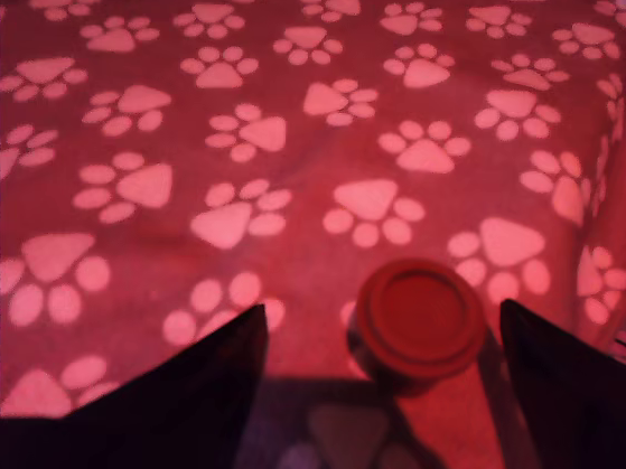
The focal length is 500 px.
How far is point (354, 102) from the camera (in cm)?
21.0
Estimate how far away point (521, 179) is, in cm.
18.1
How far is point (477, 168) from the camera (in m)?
0.19
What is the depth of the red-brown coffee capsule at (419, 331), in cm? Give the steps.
Real size ≈ 3.0 cm
Edges: (369, 276), (458, 374)
Size in pixels = √((458 - 369)² + (374 - 276)²) = 132 px
Distance from the camera = focal length · real size / size in pixels = 500 · 3.0 / 132 = 11.4 cm
